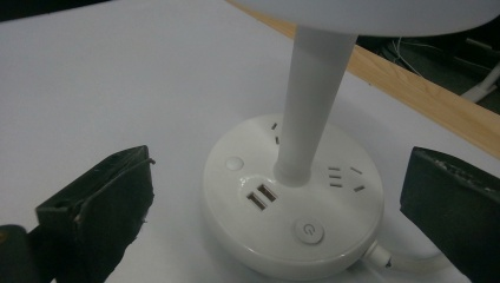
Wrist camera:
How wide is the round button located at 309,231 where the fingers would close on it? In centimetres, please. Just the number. 1.5
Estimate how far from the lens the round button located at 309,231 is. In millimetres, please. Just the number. 139
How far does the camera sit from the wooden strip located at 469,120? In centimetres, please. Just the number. 27.3
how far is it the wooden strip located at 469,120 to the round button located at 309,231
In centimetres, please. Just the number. 25.5
